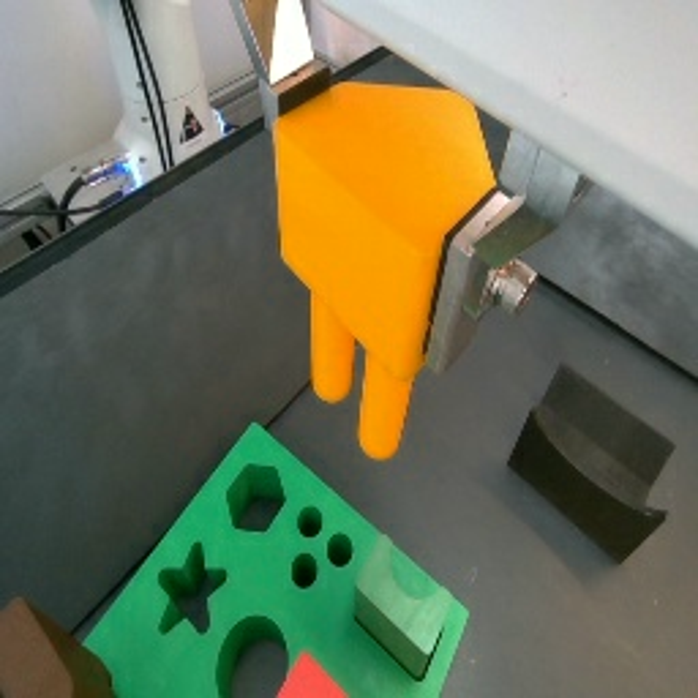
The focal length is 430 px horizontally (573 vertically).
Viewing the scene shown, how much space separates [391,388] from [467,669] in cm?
28.4

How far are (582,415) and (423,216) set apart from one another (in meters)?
0.428

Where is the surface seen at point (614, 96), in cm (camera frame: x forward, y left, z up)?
(6.3, -4.1, 2.8)

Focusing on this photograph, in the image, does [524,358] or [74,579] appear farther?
[524,358]

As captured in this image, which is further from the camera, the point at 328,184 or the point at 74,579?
the point at 74,579

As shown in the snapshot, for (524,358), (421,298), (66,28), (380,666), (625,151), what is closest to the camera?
(625,151)

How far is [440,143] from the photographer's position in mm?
136

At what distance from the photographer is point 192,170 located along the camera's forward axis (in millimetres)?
472

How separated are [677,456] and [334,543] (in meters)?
0.382

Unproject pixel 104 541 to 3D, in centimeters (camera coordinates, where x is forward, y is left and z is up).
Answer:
(38.2, 21.3, -12.8)

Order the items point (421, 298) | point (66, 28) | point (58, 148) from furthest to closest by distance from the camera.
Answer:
point (58, 148)
point (66, 28)
point (421, 298)

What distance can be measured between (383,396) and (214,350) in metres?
0.309

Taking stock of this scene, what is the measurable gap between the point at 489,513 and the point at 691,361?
301 millimetres

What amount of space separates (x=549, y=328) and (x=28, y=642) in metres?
0.561

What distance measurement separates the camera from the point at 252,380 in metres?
0.461

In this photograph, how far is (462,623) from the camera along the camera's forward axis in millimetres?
327

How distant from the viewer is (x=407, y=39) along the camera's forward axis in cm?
8.4

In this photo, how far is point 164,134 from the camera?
1.830ft

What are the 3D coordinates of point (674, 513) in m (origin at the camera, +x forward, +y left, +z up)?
(0.424, -0.335, -0.122)

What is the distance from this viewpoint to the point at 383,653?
1.038ft

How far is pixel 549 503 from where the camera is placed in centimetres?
42.9

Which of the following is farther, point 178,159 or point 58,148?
point 58,148

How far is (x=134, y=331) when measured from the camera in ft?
1.307
